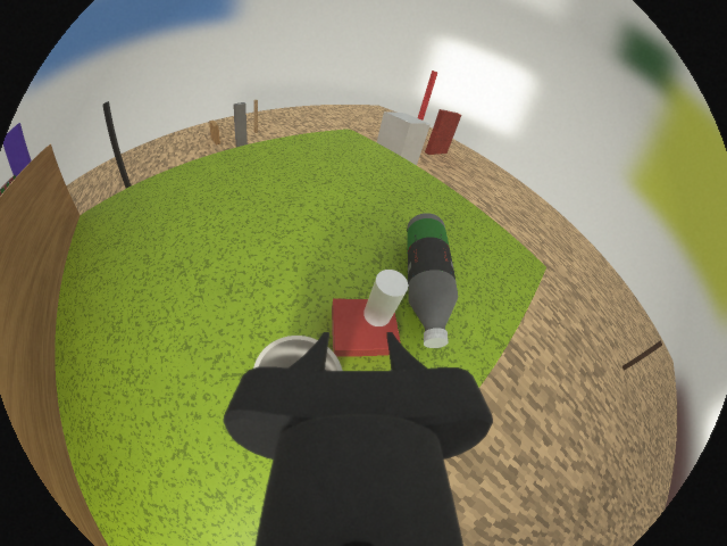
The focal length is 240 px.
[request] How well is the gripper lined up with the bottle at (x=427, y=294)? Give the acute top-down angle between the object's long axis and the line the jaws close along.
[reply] 83°
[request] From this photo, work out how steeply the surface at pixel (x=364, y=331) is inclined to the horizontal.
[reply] 0°
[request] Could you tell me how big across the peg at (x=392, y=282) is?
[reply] 35 mm
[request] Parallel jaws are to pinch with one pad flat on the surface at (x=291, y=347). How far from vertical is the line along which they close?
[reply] 90°
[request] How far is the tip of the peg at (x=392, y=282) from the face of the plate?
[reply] 67 mm
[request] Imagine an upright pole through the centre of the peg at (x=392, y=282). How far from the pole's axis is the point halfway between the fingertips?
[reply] 82 mm
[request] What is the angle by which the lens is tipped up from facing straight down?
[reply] 41°
